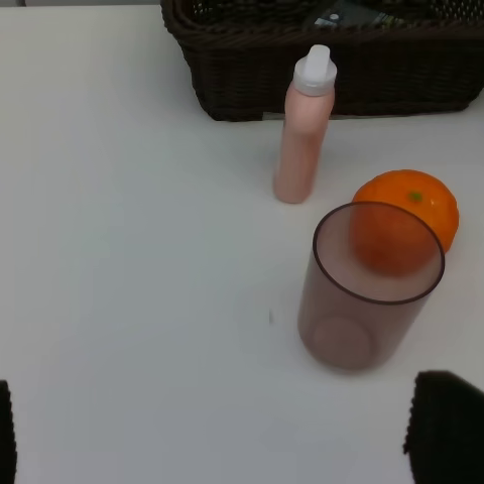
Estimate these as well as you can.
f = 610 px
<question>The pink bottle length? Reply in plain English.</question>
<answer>Estimated 13cm.</answer>
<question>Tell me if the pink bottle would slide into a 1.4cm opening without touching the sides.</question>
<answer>Nope</answer>
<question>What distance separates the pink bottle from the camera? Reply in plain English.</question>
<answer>I'd estimate 44cm.</answer>
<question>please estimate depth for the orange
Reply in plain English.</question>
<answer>Depth: 42cm.</answer>
